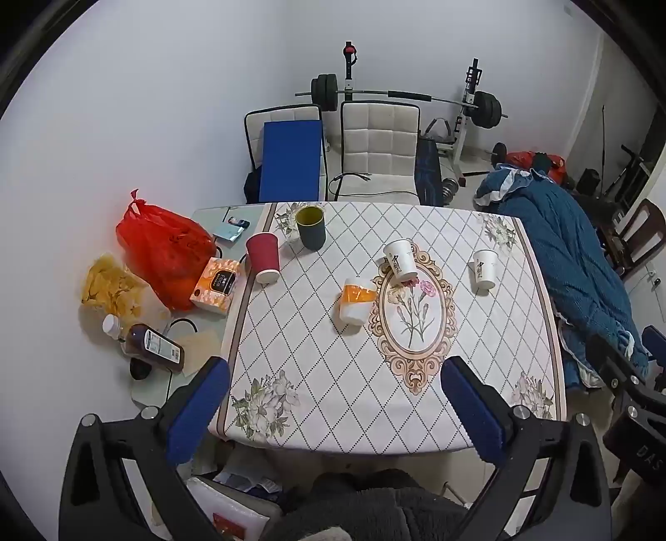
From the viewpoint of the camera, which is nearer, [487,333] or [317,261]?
[487,333]

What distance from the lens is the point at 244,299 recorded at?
25.02 inches

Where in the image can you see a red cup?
(263, 258)

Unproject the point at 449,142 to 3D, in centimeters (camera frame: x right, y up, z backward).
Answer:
(111.0, 137.0, -203.6)

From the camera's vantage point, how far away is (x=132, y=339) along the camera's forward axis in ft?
1.312

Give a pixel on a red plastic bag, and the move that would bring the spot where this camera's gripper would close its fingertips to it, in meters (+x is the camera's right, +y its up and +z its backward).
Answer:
[165,246], offset (-0.436, 0.127, -0.409)

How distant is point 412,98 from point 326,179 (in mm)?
1087

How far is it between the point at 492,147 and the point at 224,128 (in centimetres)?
259.6

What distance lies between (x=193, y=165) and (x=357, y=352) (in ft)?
2.867

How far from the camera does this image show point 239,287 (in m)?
0.649

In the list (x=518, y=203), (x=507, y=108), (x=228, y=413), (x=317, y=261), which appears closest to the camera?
(x=228, y=413)

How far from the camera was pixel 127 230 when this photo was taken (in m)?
0.464

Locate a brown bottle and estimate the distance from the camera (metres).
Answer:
(152, 348), 0.432 metres

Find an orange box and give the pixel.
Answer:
(219,284)

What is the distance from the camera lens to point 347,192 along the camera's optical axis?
128.3 cm

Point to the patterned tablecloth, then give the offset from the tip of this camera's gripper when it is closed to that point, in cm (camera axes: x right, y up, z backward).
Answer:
(316, 375), offset (-4.1, -16.9, -40.0)

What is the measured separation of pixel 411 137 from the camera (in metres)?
1.151

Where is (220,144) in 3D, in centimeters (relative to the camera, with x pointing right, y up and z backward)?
(-52.0, 62.4, -94.2)

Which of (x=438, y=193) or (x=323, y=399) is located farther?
(x=438, y=193)

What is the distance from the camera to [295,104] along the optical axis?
1830mm

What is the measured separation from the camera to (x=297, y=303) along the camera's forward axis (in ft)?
2.048

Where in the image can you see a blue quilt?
[570, 266]

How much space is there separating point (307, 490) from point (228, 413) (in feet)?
2.562
